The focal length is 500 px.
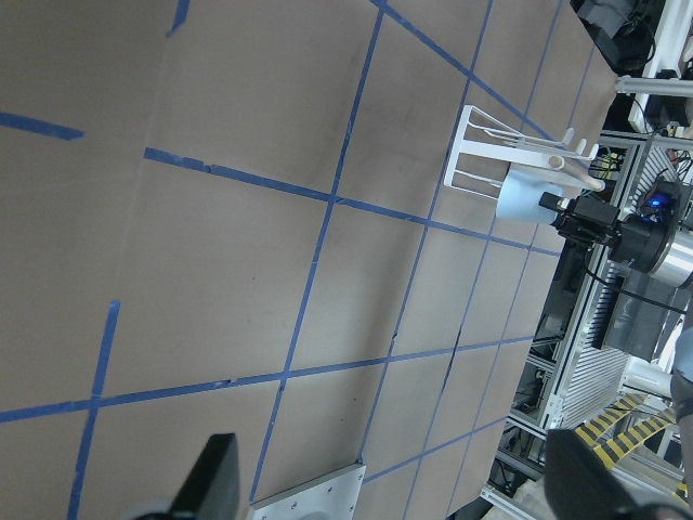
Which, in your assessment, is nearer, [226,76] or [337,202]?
[226,76]

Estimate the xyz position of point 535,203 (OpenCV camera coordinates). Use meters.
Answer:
(0.280, -0.085, 0.762)

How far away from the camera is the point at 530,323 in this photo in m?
1.340

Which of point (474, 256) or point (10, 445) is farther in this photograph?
point (474, 256)

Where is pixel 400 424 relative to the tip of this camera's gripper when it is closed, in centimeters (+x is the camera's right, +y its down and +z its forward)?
(8.1, 25.4, 78.8)

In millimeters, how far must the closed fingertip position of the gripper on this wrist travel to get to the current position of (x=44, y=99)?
366

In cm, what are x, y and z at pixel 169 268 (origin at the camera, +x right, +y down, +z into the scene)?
(-17.8, 0.9, 49.0)

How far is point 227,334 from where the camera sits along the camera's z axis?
0.571 m

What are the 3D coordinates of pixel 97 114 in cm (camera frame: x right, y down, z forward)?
(-20.4, -11.6, 40.2)

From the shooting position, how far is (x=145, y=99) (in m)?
0.426

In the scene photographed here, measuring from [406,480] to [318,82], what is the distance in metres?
0.832

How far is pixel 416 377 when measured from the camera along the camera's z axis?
0.943 m

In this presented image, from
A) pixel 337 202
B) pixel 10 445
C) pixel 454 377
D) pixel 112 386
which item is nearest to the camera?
pixel 10 445

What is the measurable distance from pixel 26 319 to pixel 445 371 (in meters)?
0.793

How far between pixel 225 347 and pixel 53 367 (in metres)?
0.181

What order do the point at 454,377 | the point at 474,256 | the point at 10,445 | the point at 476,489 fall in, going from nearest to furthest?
the point at 10,445, the point at 474,256, the point at 454,377, the point at 476,489

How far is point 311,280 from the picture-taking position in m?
0.649

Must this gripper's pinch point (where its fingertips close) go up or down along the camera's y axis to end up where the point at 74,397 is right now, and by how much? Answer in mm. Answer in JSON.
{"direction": "down", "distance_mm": 67}

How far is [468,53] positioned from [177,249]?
53.8cm

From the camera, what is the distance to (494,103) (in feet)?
2.836

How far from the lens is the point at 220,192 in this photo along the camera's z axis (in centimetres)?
50.9

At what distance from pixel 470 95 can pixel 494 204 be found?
0.821 ft

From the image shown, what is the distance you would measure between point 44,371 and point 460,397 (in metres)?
0.895

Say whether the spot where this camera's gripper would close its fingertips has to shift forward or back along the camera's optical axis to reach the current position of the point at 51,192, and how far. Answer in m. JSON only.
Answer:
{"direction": "forward", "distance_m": 0.233}

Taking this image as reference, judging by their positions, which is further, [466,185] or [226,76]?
[466,185]

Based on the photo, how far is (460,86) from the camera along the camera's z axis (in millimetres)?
775

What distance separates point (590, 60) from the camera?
3.681ft
